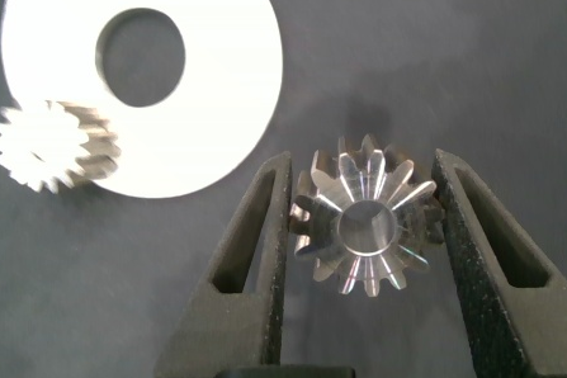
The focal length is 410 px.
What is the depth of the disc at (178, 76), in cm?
20.9
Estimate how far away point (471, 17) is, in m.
0.199
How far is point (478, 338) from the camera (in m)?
0.085
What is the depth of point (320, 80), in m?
0.206
